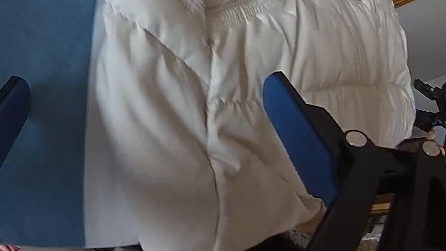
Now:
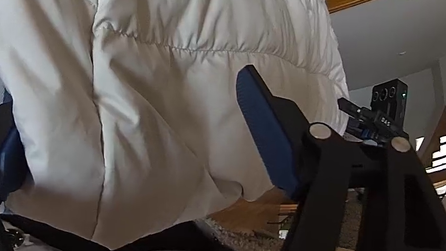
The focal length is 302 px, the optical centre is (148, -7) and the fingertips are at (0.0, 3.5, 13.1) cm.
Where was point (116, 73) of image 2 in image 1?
[224, 136]
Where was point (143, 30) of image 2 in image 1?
[244, 93]
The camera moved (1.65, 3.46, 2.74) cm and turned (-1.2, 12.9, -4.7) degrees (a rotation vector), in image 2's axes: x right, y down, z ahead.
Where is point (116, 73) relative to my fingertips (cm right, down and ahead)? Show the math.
Match in image 1: (224, 136)
Lens distortion: too large to triangulate
Estimated depth ~ 10.1 cm
Right of the camera = (x - centre x) * depth / focal length = (116 - 148) * 10.1 / 302 = -1.1 cm
Down from the camera = (y - centre y) * depth / focal length = (73 - (-7)) * 10.1 / 302 = 2.7 cm
Offset = (right, down, depth) - fingertips = (-1.1, 2.7, 10.1) - (0.0, 3.5, 13.1) = (-1.1, -0.8, -3.0) cm
Would the fingertips close on that exact spot? maybe
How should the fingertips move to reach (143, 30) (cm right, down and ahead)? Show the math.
Match in image 1: (244, 93)
Lens distortion: too large to triangulate
Estimated depth ~ 12.6 cm
Right of the camera = (x - centre x) * depth / focal length = (143 - 148) * 12.6 / 302 = -0.2 cm
Down from the camera = (y - centre y) * depth / focal length = (30 - (-7)) * 12.6 / 302 = 1.5 cm
Offset = (right, down, depth) - fingertips = (-0.2, 1.5, 12.6) - (0.0, 3.5, 13.1) = (-0.2, -2.0, -0.5) cm
Would the fingertips close on that exact spot? no
